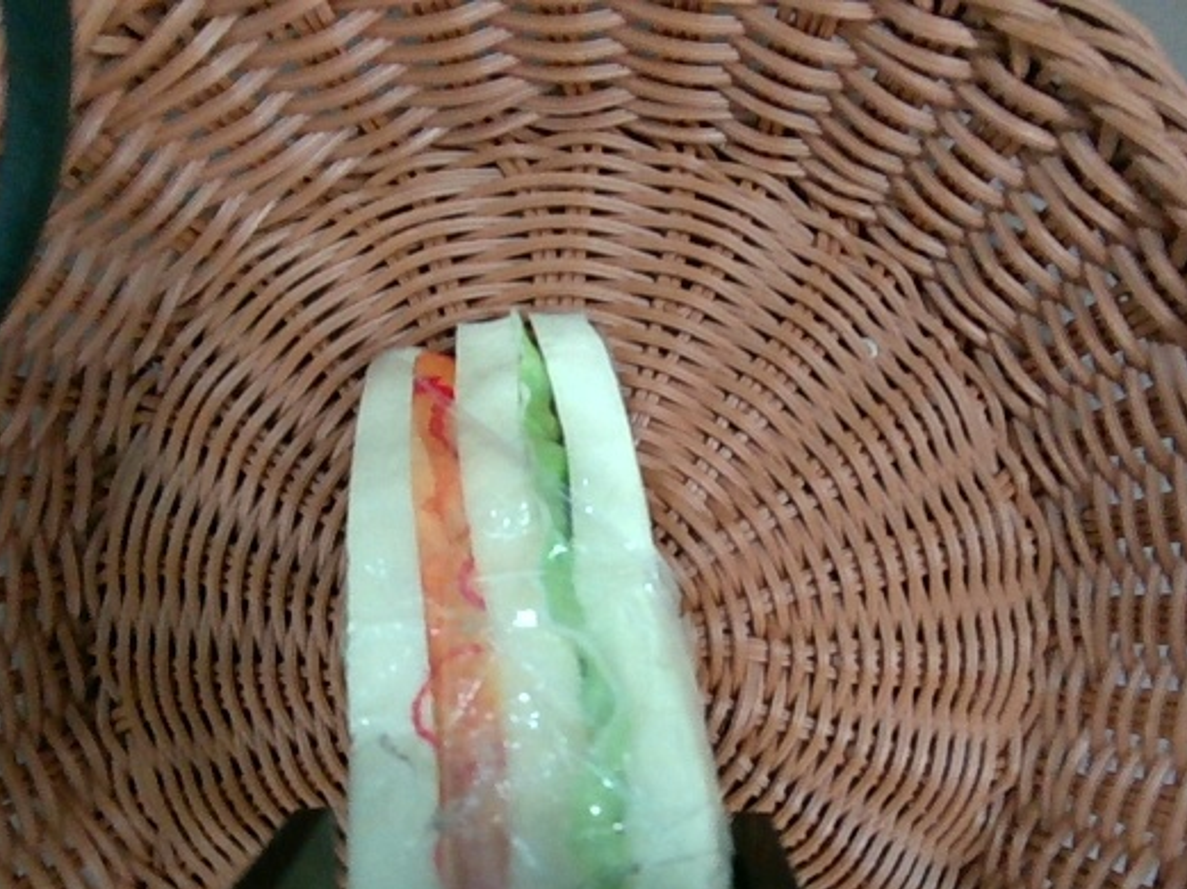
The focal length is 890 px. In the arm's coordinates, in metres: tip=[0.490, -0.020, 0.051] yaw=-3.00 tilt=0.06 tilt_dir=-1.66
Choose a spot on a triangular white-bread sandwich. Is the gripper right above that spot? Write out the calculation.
Triangular white-bread sandwich: pixel (525, 755)
Where the gripper would land: (535, 842)
Error right in the image ≈ -0.001 m
Error up in the image ≈ 0.024 m
Image right, in the arm's axes = (cos(yaw), sin(yaw)) = (cos(-3.00), sin(-3.00)) = (-0.990, -0.141)
Image up, in the arm's axes = (-sin(yaw), cos(yaw)) = (0.141, -0.990)
Move = error right · image right + error up · image up = -0.001 · (-0.990, -0.141) + 0.024 · (0.141, -0.990) = (0.004, -0.024) m
Target = tip + move = (0.490, -0.020) + (0.004, -0.024) = (0.494, -0.044) m
Length of the move = √(0.004² + (-0.024)²) = 0.024 m
Lined up (within 0.02 m)? 0.024 ≥ 0.02, so no
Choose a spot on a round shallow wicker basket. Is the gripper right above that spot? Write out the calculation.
Round shallow wicker basket: pixel (962, 457)
Where the gripper would land: (535, 842)
Error right in the image ≈ 0.093 m
Error up in the image ≈ 0.071 m
Image right, in the arm's axes = (cos(yaw), sin(yaw)) = (cos(-3.00), sin(-3.00)) = (-0.990, -0.141)
Image up, in the arm's axes = (-sin(yaw), cos(yaw)) = (0.141, -0.990)
Move = error right · image right + error up · image up = 0.093 · (-0.990, -0.141) + 0.071 · (0.141, -0.990) = (-0.082, -0.083) m
Target = tip + move = (0.490, -0.020) + (-0.082, -0.083) = (0.408, -0.103) m
Length of the move = √((-0.082)² + (-0.083)²) = 0.117 m
Lined up (within 0.02 m)? 0.117 ≥ 0.02, so no
